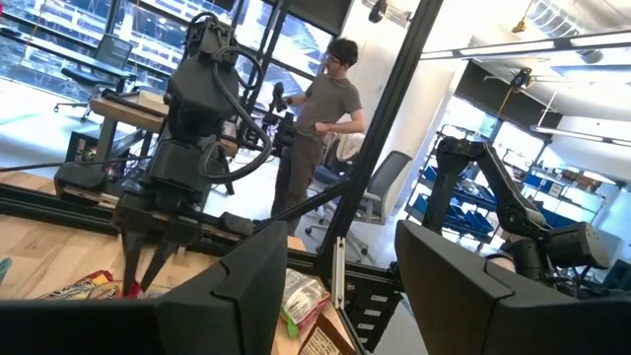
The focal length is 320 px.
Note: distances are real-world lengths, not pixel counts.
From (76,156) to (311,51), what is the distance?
2.915 meters

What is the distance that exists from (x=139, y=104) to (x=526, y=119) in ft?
16.870

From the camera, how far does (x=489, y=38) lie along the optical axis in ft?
11.042

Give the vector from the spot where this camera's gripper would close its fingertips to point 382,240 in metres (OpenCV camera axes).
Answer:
(0.705, 0.638, 3.438)

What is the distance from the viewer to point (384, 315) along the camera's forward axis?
818 millimetres

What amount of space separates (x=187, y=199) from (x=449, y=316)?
11.69 inches

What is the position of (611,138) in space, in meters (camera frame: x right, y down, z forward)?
(4.038, -0.580, 4.338)

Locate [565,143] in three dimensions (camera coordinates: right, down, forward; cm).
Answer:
(375.2, -56.6, 478.4)

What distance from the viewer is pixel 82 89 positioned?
12.140ft

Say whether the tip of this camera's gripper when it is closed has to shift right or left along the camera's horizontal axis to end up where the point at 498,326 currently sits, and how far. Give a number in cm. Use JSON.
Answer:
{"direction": "right", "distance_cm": 2.3}

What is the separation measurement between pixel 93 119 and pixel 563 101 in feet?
20.473

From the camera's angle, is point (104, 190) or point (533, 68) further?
point (533, 68)

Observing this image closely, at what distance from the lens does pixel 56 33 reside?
11.737ft

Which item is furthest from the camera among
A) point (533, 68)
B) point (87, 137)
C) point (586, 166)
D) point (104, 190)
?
point (586, 166)

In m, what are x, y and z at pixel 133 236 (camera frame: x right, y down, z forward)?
(-0.173, 0.052, 0.299)

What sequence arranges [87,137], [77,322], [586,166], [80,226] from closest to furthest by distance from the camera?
[77,322], [80,226], [87,137], [586,166]

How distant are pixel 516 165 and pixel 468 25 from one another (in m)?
2.492

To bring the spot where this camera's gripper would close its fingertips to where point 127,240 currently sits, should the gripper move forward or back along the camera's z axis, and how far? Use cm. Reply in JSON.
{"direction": "forward", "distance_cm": 18.8}

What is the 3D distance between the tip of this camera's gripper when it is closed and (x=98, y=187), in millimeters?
285

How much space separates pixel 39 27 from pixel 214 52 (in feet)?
15.350

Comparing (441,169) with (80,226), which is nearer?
(80,226)

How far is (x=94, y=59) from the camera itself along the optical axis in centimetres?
365.0

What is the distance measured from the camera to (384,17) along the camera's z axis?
4306 millimetres

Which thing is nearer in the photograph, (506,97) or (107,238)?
(107,238)

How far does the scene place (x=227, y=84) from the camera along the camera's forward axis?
0.330 metres

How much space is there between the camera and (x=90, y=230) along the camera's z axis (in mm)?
586

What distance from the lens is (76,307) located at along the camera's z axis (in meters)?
0.034
